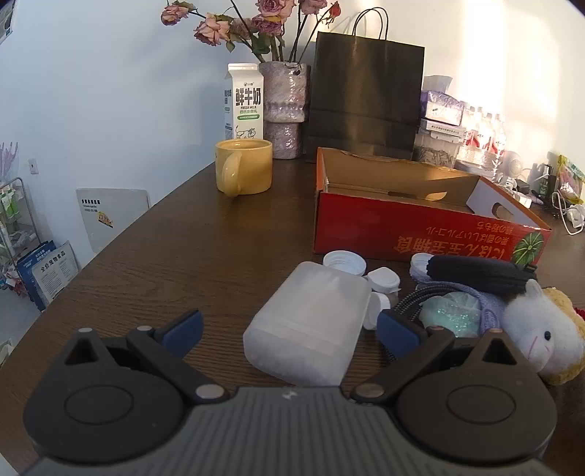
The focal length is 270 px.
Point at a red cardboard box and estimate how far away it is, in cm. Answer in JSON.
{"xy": [378, 209], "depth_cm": 25.5}
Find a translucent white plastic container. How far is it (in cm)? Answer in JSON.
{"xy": [301, 338], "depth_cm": 15.1}
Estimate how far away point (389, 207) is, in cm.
25.2
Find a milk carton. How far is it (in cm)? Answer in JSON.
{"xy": [244, 81], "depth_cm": 50.4}
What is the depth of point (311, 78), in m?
0.553
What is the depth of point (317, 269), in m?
0.204
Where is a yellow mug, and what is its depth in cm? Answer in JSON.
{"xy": [242, 161], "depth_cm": 39.6}
